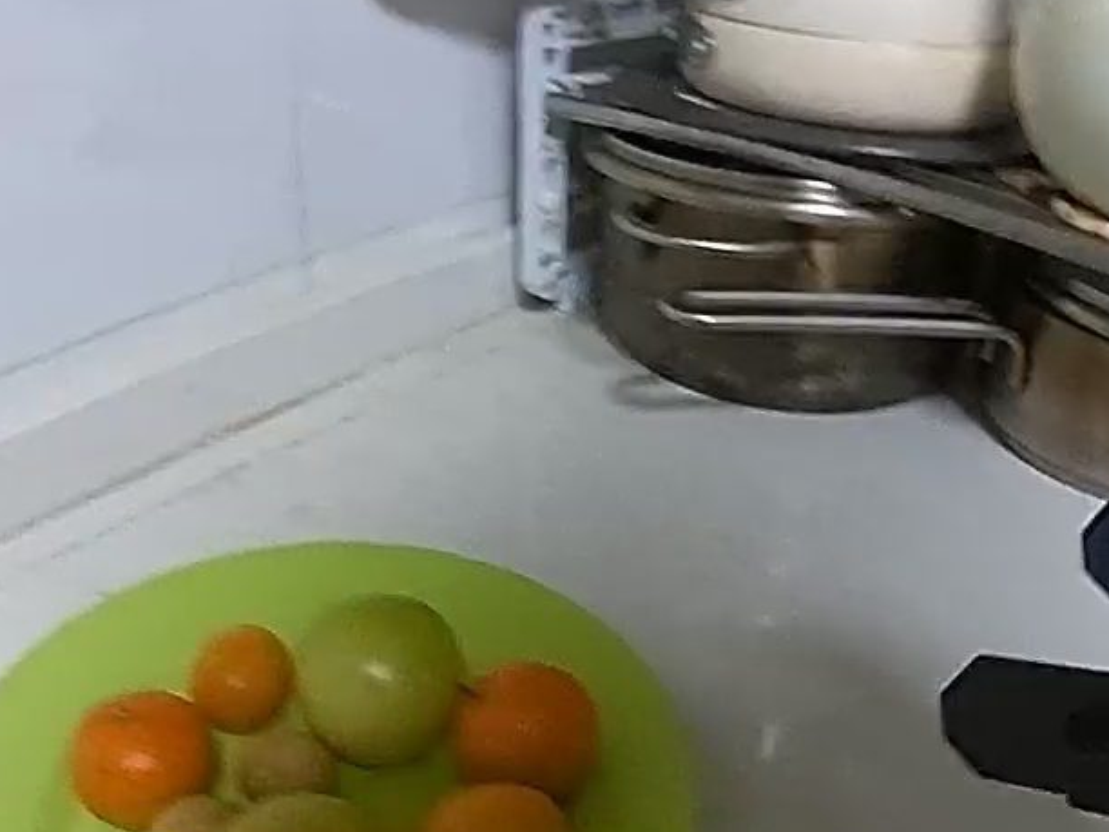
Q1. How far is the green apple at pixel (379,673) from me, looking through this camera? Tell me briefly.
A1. It's roughly 0.30m from the lens.

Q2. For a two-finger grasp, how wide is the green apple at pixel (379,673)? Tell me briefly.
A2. 0.05m or so.

